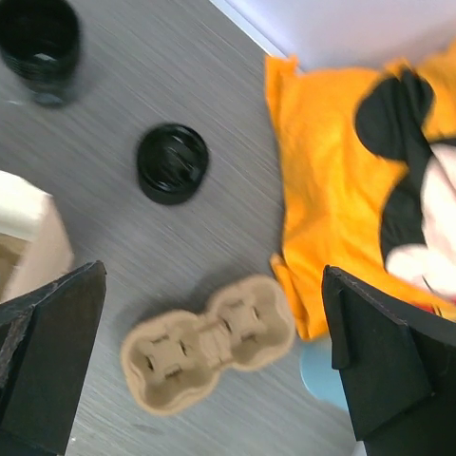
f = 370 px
**Question:** Suppose the gripper picks items starting from the bottom of the frame and working up. Which of the small round black disposable cup at <37, 32> or the black lid at <172, 151> does it pick first?
**Answer:** the black lid

**Question:** With y measured upward from the image's bottom edge, is the y of the black lid at <172, 151> less than the y of the small round black disposable cup at <37, 32>?
**Answer:** yes

**Question:** If one person said the black lid at <172, 151> is left of the small round black disposable cup at <37, 32> and another said the small round black disposable cup at <37, 32> is left of the black lid at <172, 151>, which claim would be right, the second claim or the first claim?
**Answer:** the second claim

**Question:** Suppose a robot must pull the small round black disposable cup at <37, 32>, not push it, so it lines up with the image centre. Which side of the small round black disposable cup at <37, 32> should the gripper hold, right or left?
**Answer:** right

